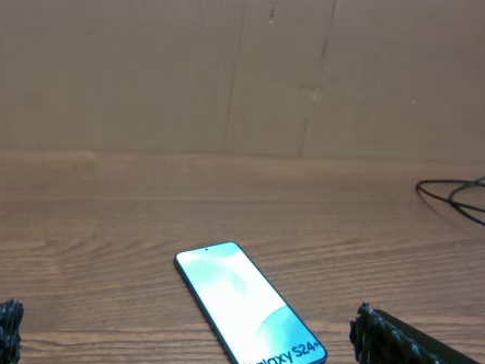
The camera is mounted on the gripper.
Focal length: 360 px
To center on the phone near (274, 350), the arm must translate right.
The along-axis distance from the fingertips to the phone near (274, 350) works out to 12.7 centimeters.
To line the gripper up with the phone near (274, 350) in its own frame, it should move 6.6 centimeters right and 15.7 centimeters down.
